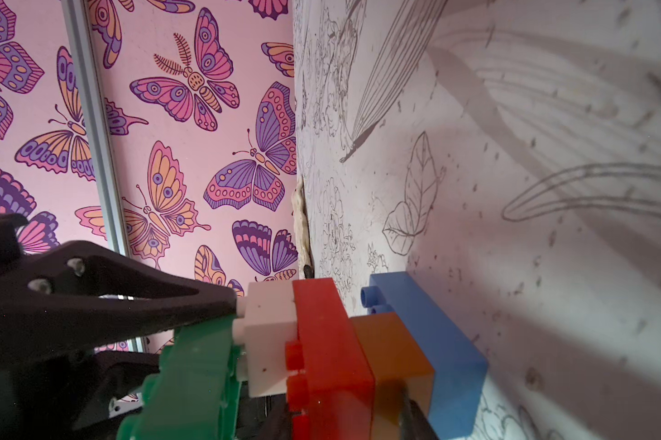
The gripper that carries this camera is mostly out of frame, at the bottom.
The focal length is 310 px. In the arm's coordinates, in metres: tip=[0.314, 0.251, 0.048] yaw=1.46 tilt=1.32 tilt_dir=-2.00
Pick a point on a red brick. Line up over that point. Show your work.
Red brick: at (332, 357)
Spot straight below the gripper: (347, 420)
Offset right in the picture ≈ -0.007 m
Offset up in the picture ≈ 0.016 m
Picture right, in the arm's axes = (cos(yaw), sin(yaw)) = (cos(1.46), sin(1.46)) = (0.111, 0.994)
Picture up, in the arm's axes = (-sin(yaw), cos(yaw)) = (-0.994, 0.111)
Move = offset right × picture right + offset up × picture up = -0.007 × (0.111, 0.994) + 0.016 × (-0.994, 0.111) = (-0.017, -0.005) m
New position = tip + move = (0.314, 0.251) + (-0.017, -0.005) = (0.297, 0.246) m
Length of the move = √((-0.017)² + (-0.005)²) = 0.018 m
Already lined up (within 0.02 m)? 0.018 < 0.02, so yes
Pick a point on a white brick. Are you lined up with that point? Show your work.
White brick: at (269, 338)
Spot straight below the gripper: (347, 420)
Offset right in the picture ≈ -0.026 m
Offset up in the picture ≈ 0.015 m
Picture right, in the arm's axes = (cos(yaw), sin(yaw)) = (cos(1.46), sin(1.46)) = (0.111, 0.994)
Picture up, in the arm's axes = (-sin(yaw), cos(yaw)) = (-0.994, 0.111)
Move = offset right × picture right + offset up × picture up = -0.026 × (0.111, 0.994) + 0.015 × (-0.994, 0.111) = (-0.018, -0.024) m
New position = tip + move = (0.314, 0.251) + (-0.018, -0.024) = (0.296, 0.227) m
Length of the move = √((-0.018)² + (-0.024)²) = 0.030 m
Lined up (within 0.02 m)? 0.030 ≥ 0.02, so no
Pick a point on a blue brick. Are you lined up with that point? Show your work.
Blue brick: at (430, 333)
Spot straight below the gripper: (347, 420)
Offset right in the picture ≈ -0.010 m (measured in the arm's xy plane; from this camera angle, the point appears right of the landing spot)
Offset up in the picture ≈ 0.019 m
Picture right, in the arm's axes = (cos(yaw), sin(yaw)) = (cos(1.46), sin(1.46)) = (0.111, 0.994)
Picture up, in the arm's axes = (-sin(yaw), cos(yaw)) = (-0.994, 0.111)
Move = offset right × picture right + offset up × picture up = -0.010 × (0.111, 0.994) + 0.019 × (-0.994, 0.111) = (-0.020, -0.008) m
New position = tip + move = (0.314, 0.251) + (-0.020, -0.008) = (0.294, 0.243) m
Length of the move = √((-0.020)² + (-0.008)²) = 0.022 m
Lined up (within 0.02 m)? 0.022 ≥ 0.02, so no
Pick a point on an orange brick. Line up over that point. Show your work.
Orange brick: at (392, 352)
Spot straight below the gripper: (347, 420)
Offset right in the picture ≈ -0.005 m (measured in the arm's xy plane; from this camera angle, the point appears right of the landing spot)
Offset up in the picture ≈ 0.017 m
Picture right, in the arm's axes = (cos(yaw), sin(yaw)) = (cos(1.46), sin(1.46)) = (0.111, 0.994)
Picture up, in the arm's axes = (-sin(yaw), cos(yaw)) = (-0.994, 0.111)
Move = offset right × picture right + offset up × picture up = -0.005 × (0.111, 0.994) + 0.017 × (-0.994, 0.111) = (-0.017, -0.003) m
New position = tip + move = (0.314, 0.251) + (-0.017, -0.003) = (0.297, 0.248) m
Length of the move = √((-0.017)² + (-0.003)²) = 0.017 m
Already lined up (within 0.02 m)? 0.017 < 0.02, so yes
